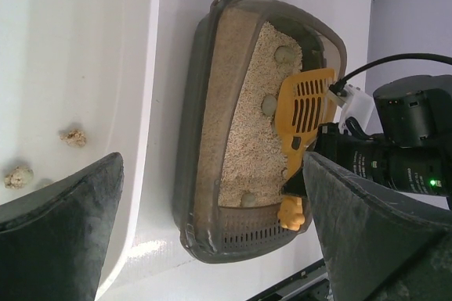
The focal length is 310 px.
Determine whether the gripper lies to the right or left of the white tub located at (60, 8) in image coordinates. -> Right.
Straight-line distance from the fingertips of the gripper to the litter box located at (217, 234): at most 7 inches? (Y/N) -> N.
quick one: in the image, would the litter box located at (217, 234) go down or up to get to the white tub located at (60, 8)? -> Up.
